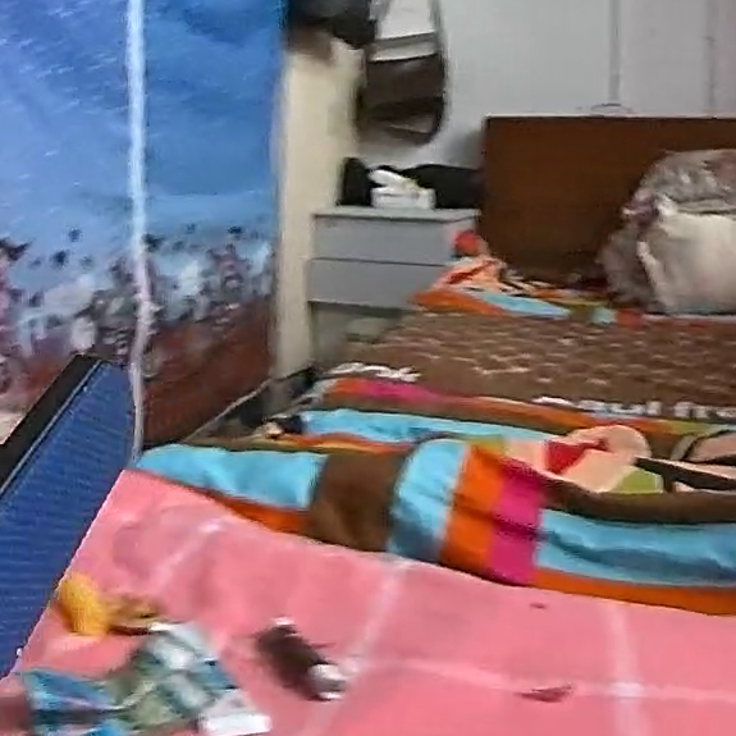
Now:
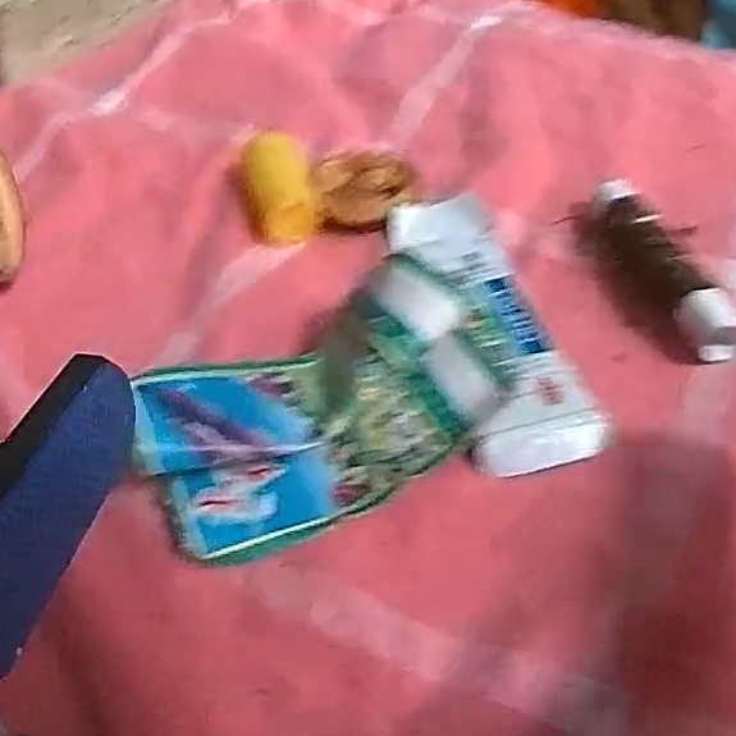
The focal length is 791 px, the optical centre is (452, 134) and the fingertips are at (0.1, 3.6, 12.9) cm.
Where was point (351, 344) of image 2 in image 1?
[134, 670]
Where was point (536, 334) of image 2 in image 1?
[232, 682]
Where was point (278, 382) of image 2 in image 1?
[96, 684]
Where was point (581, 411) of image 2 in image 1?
[256, 712]
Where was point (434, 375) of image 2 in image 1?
[178, 692]
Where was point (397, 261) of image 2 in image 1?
[158, 636]
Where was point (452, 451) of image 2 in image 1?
[187, 725]
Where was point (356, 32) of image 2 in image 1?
[121, 526]
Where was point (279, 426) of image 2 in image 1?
[100, 700]
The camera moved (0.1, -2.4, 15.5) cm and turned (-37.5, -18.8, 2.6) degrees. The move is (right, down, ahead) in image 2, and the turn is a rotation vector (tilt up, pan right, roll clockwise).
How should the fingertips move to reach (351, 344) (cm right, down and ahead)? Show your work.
Match in image 1: (134, 670)
Lens distortion: too large to triangulate
Estimated depth ≈ 13.4 cm
Right of the camera ≈ -1.8 cm
Down from the camera ≈ 3.7 cm
From the fingertips = (right, down, depth) - fingertips = (-1.8, 3.7, 13.4) - (0.1, 3.6, 12.9) = (-1.9, 0.1, 0.5) cm
Would closing now pinch that exact spot? yes
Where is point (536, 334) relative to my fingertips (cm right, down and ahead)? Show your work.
Match in image 1: (232, 682)
Lens distortion: too large to triangulate
Estimated depth ≈ 14.7 cm
Right of the camera = (x - centre x) · depth / focal length = (536 - 452) · 14.7 / 791 = 1.6 cm
Down from the camera = (y - centre y) · depth / focal length = (334 - 134) · 14.7 / 791 = 3.7 cm
From the fingertips = (right, down, depth) - fingertips = (1.6, 3.7, 14.7) - (0.1, 3.6, 12.9) = (1.5, 0.1, 1.8) cm
Would closing now pinch that exact spot? no
